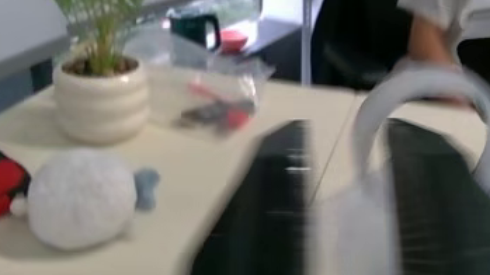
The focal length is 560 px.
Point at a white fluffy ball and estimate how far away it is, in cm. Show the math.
Location: (83, 194)
Edges: (27, 199), (135, 199)
Size in the image = 135 - 27 = 108 px
Actual size ≈ 7.4 cm
Distance from the camera = focal length · actual size / size in the image = 560 · 7.4 / 108 = 38.4 cm
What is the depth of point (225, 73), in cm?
67.5
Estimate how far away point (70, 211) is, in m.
0.389
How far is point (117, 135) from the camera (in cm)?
55.8
